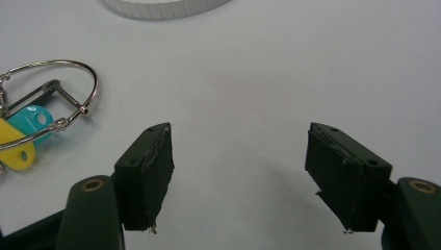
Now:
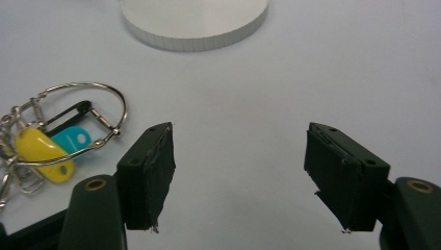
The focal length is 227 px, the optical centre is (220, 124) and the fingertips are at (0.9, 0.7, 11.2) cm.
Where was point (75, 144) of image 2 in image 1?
[34, 125]
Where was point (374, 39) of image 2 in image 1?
out of view
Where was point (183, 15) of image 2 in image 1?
out of view
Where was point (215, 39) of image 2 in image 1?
[197, 1]
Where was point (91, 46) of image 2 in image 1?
[62, 22]
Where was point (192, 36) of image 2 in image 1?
[171, 1]
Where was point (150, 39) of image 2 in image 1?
[124, 7]
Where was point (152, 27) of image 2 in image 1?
out of view
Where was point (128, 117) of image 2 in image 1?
[100, 94]
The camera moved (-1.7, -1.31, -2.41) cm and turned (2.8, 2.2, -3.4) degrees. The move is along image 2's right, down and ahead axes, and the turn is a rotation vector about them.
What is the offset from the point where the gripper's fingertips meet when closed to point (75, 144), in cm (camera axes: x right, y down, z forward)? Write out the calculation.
Match in image 1: (34, 125)
Lens distortion: small
With the camera's turn undone = (34, 125) rotated by (-2.8, -2.2, 3.4) degrees = (19, 125)
Parallax in x = 19 - 75 = -56 px
Pixels from centre = 19 - 220 = -201 px
Depth = (focal length * move right - pixels from centre * move ahead) / parallax = (227 * (-1.7) - (-201) * (-2.41)) / (-56) = (-385.9 - 484.41) / (-56) = -870.31 / (-56) = 15.5 cm
Right of the camera = (x - centre x) * depth / focal length = (75 - 220) * 15.5 / 227 = -9.9 cm
Down from the camera = (y - centre y) * depth / focal length = (144 - 124) * 15.5 / 227 = 1.4 cm
Offset = (right, down, depth) - fingertips = (-9.9, 1.4, 15.5) - (0.9, 0.7, 11.2) = (-10.8, 0.7, 4.3) cm
Would closing now pinch that exact spot? no
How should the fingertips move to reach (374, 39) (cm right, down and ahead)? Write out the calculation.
Match in image 1: out of view, so can't triangulate
Depth: about 23.2 cm
Right of the camera: about 16.0 cm
Down from the camera: about -8.9 cm
Offset = (right, down, depth) - fingertips = (16.0, -8.9, 23.2) - (0.9, 0.7, 11.2) = (15.1, -9.6, 12.0) cm
Would closing now pinch that exact spot? no
